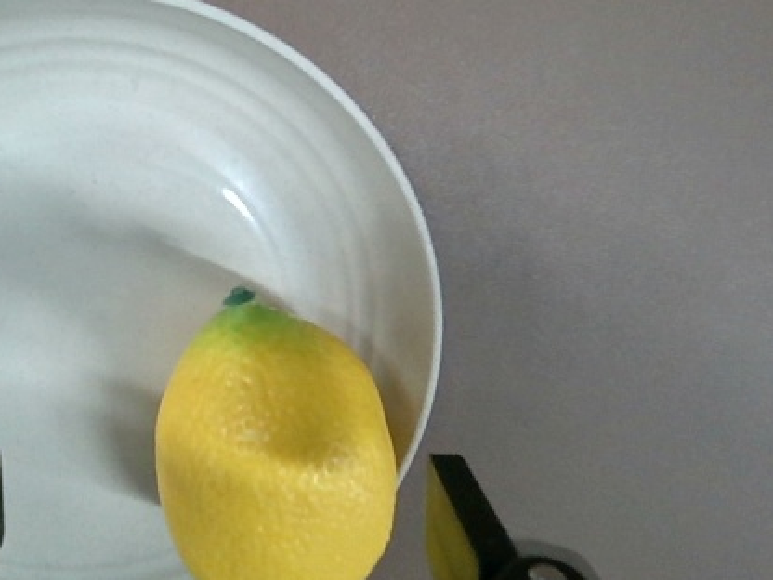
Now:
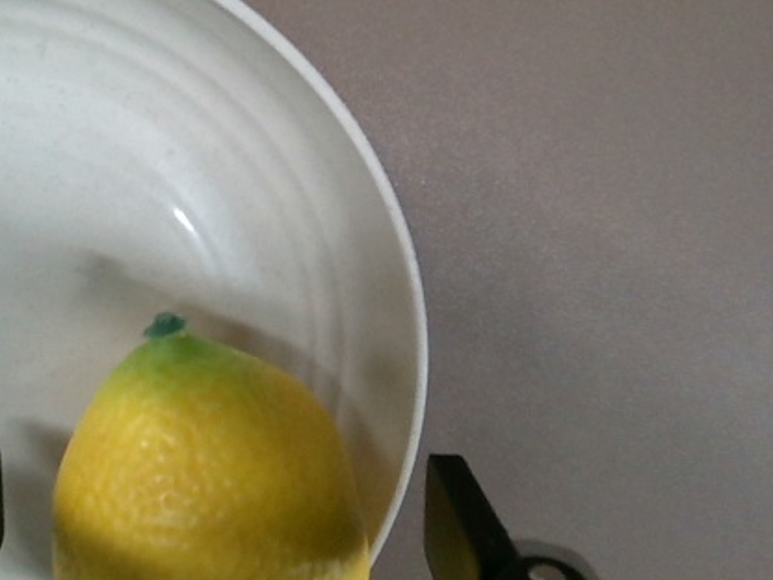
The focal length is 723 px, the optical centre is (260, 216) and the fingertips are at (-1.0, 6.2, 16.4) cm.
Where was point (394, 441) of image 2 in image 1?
[416, 386]
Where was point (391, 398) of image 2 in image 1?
[413, 353]
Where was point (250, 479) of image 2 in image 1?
[308, 409]
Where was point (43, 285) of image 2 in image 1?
[138, 266]
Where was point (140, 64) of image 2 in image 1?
[211, 93]
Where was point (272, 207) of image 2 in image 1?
[315, 202]
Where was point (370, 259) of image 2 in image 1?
[395, 243]
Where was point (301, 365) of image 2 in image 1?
[342, 326]
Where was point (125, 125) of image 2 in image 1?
[200, 140]
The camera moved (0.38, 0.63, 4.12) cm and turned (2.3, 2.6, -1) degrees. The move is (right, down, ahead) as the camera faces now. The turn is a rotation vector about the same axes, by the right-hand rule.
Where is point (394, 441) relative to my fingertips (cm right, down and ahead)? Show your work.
Same point in image 1: (416, 386)
Lens distortion: small
With the camera's turn undone = (416, 386) rotated by (-2.3, -2.6, 1) degrees = (380, 418)
Shift in y = 418 - 441 = -23 px
Pixels from centre = 418 - 216 = 202 px
Depth = (focal length × move down - pixels from centre × move ahead) / shift = (723 × 0.63 - 202 × 4.12) / (-23) = (455.49 - 832.24) / (-23) = -376.75 / (-23) = 16.4 cm
Right of the camera = (x - centre x) × depth / focal length = (394 - 260) × 16.4 / 723 = 3.0 cm
Down from the camera = (y - centre y) × depth / focal length = (441 - 216) × 16.4 / 723 = 5.1 cm
From the fingertips = (right, down, depth) - fingertips = (3.0, 5.1, 16.4) - (-1.0, 6.2, 16.4) = (4.0, -1.1, 0.0) cm
Between the fingers? maybe
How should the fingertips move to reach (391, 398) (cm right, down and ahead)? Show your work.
Same point in image 1: (413, 353)
Lens distortion: small
With the camera's turn undone = (413, 353) rotated by (-2.3, -2.6, 1) degrees = (378, 384)
Shift in y = 384 - 398 = -14 px
Pixels from centre = 384 - 216 = 168 px
Depth = (focal length × move down - pixels from centre × move ahead) / shift = (723 × 0.63 - 168 × 4.12) / (-14) = (455.49 - 692.16) / (-14) = -236.67 / (-14) = 16.9 cm
Right of the camera = (x - centre x) × depth / focal length = (391 - 260) × 16.9 / 723 = 3.1 cm
Down from the camera = (y - centre y) × depth / focal length = (398 - 216) × 16.9 / 723 = 4.3 cm
From the fingertips = (right, down, depth) - fingertips = (3.1, 4.3, 16.9) - (-1.0, 6.2, 16.4) = (4.1, -1.9, 0.5) cm
Between the fingers? no
